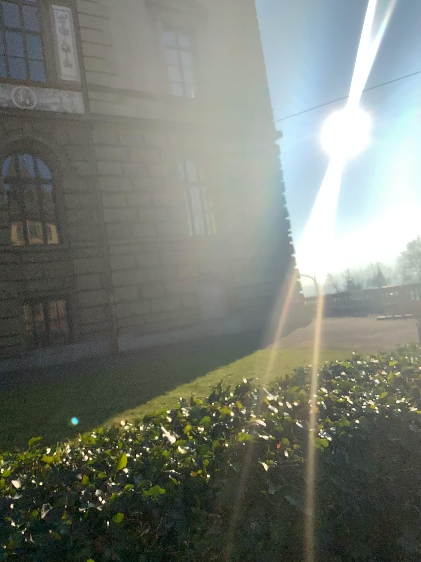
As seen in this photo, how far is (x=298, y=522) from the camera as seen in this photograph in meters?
1.31

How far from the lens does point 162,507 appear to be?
4.11 feet

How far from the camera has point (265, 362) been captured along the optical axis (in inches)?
100

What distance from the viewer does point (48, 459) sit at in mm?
1446

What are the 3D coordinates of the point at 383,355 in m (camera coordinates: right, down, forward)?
(0.87, 0.40, 2.35)

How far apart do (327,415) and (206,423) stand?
1.45 feet

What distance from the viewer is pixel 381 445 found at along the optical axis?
5.23 ft

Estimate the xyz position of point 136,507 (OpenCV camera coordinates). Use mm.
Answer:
(-192, 604, 1227)

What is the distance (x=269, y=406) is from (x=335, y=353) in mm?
811

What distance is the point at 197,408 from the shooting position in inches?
71.7

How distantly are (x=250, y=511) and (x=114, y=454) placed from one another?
44cm

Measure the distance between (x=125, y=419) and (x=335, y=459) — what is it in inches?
30.6

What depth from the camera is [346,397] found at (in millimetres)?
1847

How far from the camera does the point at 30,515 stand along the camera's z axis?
1.15m

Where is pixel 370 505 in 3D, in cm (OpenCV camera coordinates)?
(49, 70, 144)

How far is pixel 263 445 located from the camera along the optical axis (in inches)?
59.5
